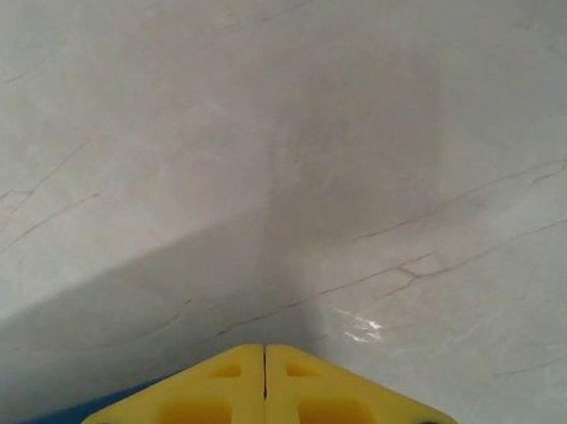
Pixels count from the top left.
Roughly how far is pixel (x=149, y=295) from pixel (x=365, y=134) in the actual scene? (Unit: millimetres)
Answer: 68 mm.
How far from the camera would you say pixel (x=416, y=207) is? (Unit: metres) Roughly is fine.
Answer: 0.11 m.
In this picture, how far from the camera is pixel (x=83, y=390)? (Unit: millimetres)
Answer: 135 mm.
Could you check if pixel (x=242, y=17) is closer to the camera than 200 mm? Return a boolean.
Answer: True
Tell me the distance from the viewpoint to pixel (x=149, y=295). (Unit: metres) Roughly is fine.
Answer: 0.13 m.
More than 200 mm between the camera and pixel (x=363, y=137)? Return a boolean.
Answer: False
